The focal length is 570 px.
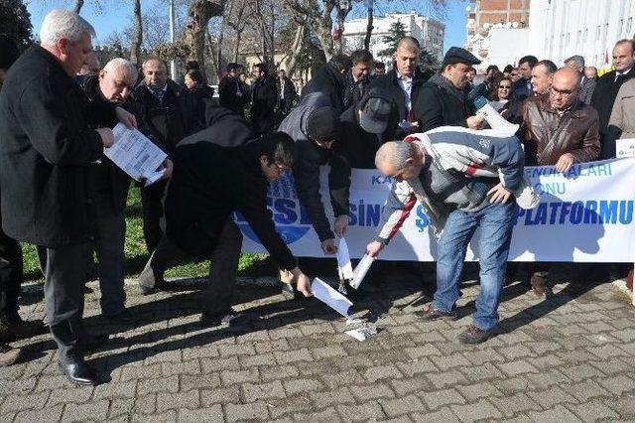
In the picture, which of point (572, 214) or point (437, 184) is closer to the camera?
point (437, 184)

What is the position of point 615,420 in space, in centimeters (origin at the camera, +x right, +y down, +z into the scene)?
(158, 111, 303)

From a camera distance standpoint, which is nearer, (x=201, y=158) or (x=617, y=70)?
(x=201, y=158)

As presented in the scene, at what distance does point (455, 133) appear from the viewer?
371 centimetres

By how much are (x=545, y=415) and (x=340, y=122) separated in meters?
2.40

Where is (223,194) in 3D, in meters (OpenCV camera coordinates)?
(-0.64, -0.12, 3.94)

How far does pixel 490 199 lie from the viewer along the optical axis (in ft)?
12.7

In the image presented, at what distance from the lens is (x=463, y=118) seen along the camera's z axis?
187 inches

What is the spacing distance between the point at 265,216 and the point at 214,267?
0.62 meters

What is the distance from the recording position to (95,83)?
381 centimetres

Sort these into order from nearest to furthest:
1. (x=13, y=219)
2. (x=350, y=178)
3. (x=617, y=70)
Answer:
(x=13, y=219) < (x=350, y=178) < (x=617, y=70)

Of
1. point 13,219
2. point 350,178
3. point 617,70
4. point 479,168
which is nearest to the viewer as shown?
point 13,219

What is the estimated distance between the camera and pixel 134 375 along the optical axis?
3.48m

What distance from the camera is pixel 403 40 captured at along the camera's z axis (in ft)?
17.5

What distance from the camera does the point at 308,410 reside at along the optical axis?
314cm

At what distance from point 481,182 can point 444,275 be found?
0.82 meters

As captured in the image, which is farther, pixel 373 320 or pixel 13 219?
pixel 373 320

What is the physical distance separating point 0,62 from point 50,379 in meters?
2.09

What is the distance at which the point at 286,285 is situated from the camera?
4.90 metres

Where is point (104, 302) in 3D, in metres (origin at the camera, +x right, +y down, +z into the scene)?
(-1.57, 0.67, 4.21)

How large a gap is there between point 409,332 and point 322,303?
0.84 meters

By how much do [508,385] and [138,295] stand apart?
9.82 feet

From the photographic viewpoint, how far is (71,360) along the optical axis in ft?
11.1
